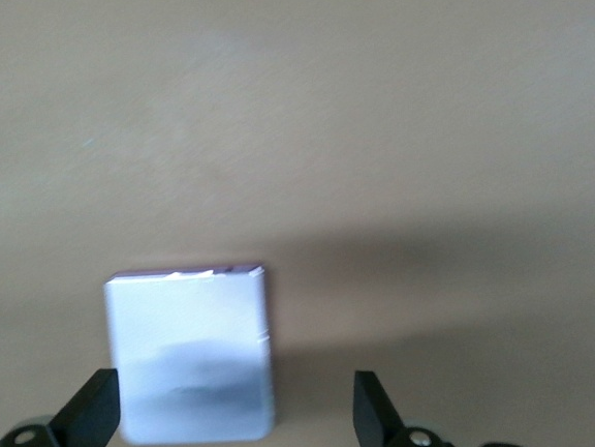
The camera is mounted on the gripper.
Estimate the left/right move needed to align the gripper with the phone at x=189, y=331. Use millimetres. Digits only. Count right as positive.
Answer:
-25
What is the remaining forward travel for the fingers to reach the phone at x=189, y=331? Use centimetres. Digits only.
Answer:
2.6
